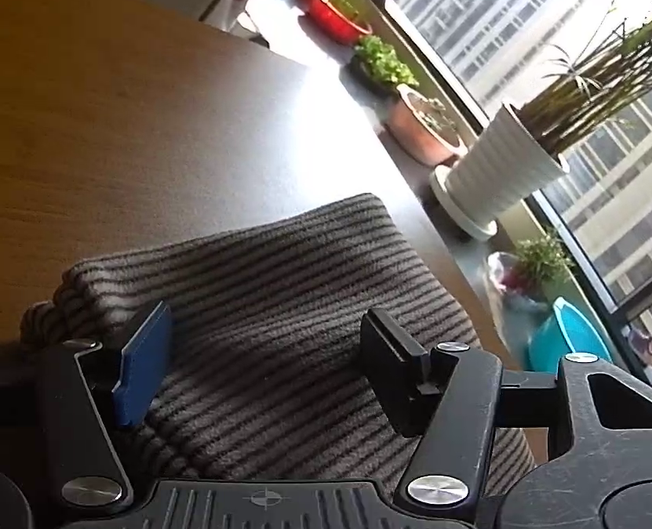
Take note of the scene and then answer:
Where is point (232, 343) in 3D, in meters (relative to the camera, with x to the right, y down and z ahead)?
(-0.023, 0.020, 0.147)

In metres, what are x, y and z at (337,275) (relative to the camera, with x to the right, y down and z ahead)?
(0.004, 0.003, 0.185)

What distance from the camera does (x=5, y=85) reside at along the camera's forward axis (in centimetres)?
22.3

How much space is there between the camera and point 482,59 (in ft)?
8.430

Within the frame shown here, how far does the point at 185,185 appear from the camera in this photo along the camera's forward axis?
10.77 inches

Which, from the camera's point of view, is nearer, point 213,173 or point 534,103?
point 213,173

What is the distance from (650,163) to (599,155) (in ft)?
0.719

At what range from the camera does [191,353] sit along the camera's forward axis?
14.2cm

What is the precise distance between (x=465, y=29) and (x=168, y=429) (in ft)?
9.296

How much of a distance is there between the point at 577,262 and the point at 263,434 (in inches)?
84.50

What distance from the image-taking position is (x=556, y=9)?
2279 mm

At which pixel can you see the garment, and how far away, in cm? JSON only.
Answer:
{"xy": [261, 290], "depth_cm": 16.7}

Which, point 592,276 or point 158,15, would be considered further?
point 592,276

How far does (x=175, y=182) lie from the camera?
0.269 metres

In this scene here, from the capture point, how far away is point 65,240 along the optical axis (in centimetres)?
20.3

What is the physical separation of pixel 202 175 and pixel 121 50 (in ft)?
0.312

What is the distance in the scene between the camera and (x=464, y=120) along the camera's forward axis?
2.473 metres

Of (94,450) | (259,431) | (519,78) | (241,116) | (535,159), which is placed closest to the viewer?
(94,450)
